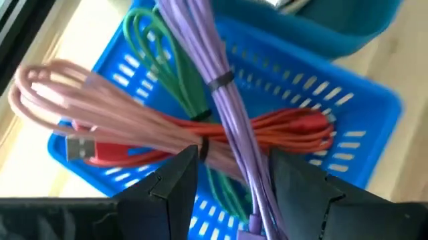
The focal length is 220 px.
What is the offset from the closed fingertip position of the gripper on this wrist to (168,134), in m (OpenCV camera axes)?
(-0.034, -0.012, 0.004)

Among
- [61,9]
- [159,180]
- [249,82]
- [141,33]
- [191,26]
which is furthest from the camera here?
[61,9]

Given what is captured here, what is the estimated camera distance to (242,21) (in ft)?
0.39

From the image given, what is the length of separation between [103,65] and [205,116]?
7.4 cm

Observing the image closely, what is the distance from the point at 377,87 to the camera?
0.11 meters

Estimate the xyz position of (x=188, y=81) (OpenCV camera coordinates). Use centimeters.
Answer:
(-1.6, -2.4, 12.9)

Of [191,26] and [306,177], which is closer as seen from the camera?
[306,177]

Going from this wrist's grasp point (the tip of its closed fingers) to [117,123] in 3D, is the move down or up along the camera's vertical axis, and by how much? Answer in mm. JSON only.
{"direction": "up", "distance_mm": 18}

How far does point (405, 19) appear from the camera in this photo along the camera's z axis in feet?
0.53

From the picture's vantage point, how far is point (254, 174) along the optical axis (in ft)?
0.33

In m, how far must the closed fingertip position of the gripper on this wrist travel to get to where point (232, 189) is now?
0.04

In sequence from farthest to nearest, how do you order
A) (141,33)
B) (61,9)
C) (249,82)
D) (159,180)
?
(61,9), (249,82), (141,33), (159,180)

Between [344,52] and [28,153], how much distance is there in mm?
240

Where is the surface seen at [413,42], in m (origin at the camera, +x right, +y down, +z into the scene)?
(0.147, -0.059, 0.159)

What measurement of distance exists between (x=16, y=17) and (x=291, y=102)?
0.778ft

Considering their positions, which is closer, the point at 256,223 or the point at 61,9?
the point at 256,223

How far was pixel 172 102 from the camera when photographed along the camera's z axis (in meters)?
0.16

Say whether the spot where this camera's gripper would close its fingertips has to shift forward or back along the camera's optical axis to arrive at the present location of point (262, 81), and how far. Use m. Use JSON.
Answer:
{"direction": "forward", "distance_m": 0.042}

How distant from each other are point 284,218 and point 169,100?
0.11m

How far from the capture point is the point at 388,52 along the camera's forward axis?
0.525ft

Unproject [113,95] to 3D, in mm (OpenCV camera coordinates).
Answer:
(-51, -14, 109)

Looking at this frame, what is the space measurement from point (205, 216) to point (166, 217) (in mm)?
98

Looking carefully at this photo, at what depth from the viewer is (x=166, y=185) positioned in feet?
0.22

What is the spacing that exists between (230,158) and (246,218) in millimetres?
46

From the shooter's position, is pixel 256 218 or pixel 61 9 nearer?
pixel 256 218

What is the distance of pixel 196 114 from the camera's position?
13.2 centimetres

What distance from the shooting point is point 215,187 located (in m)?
0.14
